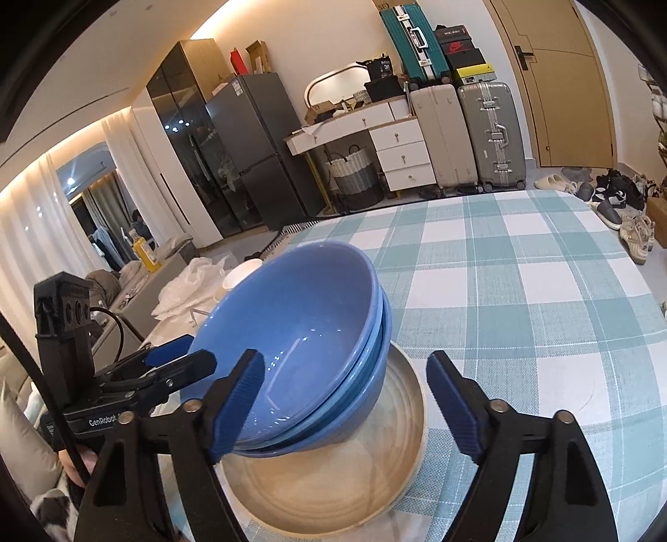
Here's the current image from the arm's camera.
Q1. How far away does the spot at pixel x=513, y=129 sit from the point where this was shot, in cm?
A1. The estimated depth of the spot at pixel x=513, y=129 from the camera is 109.2 centimetres.

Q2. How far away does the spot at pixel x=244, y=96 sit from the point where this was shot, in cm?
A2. The estimated depth of the spot at pixel x=244, y=96 from the camera is 147.1 centimetres.

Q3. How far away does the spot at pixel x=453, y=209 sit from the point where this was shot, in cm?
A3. The estimated depth of the spot at pixel x=453, y=209 from the camera is 46.8 centimetres.

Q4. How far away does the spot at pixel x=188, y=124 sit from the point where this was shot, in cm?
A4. The estimated depth of the spot at pixel x=188, y=124 from the camera is 188.2 centimetres.

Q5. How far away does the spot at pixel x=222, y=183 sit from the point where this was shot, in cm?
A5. The estimated depth of the spot at pixel x=222, y=183 from the camera is 230.5 centimetres.

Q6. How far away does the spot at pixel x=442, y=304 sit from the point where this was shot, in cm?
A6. The estimated depth of the spot at pixel x=442, y=304 from the camera is 29.3 centimetres.

